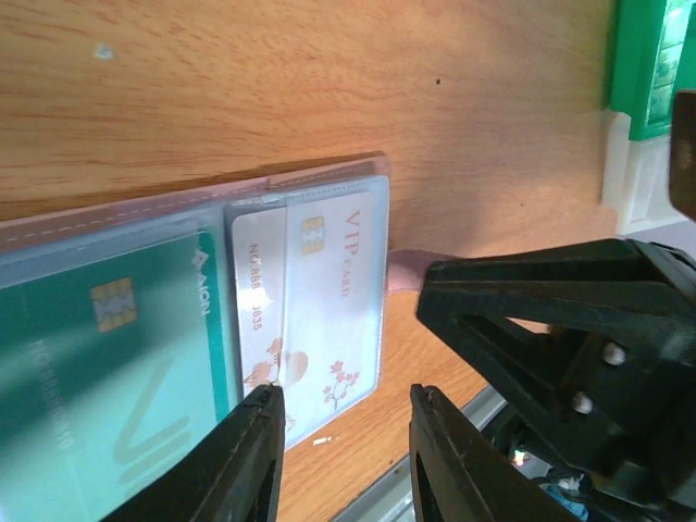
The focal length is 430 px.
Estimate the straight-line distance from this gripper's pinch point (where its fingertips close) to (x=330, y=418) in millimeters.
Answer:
78

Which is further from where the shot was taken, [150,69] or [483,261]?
[483,261]

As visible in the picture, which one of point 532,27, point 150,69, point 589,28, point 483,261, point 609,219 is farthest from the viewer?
point 609,219

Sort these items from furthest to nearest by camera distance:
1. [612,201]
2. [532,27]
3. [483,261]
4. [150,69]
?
[612,201]
[532,27]
[483,261]
[150,69]

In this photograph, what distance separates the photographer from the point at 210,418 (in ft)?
0.40

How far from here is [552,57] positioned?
25.1cm

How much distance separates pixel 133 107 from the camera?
93 mm

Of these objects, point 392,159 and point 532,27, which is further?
point 532,27

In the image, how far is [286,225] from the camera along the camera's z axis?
0.12 m

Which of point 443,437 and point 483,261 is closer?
point 443,437

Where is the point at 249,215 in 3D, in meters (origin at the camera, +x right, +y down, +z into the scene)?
(-0.025, -0.011, 0.112)

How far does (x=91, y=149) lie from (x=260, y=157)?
0.143 ft

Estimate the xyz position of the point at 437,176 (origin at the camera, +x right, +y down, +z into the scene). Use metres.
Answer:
(0.042, -0.037, 0.194)

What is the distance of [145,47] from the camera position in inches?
3.58

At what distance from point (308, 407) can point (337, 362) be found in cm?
1.9

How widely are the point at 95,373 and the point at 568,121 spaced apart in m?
0.33

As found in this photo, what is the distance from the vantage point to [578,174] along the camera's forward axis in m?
0.36

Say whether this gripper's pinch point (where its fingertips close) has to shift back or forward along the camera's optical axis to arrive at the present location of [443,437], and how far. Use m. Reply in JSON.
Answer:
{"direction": "back", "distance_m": 0.024}

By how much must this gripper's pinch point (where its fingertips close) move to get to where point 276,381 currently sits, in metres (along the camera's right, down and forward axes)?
(-0.023, 0.006, 0.042)

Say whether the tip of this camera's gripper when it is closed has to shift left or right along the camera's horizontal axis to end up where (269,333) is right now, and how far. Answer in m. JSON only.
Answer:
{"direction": "left", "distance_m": 0.023}

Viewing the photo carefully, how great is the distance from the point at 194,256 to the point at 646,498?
154mm

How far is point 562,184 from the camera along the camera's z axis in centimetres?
33.7

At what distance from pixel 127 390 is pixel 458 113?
168 mm

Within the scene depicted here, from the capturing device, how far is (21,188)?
8.2 cm

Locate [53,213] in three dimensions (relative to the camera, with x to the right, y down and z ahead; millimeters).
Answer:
(-60, -9, 87)

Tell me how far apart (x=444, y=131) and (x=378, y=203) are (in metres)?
0.06

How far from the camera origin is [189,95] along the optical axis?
0.10 m
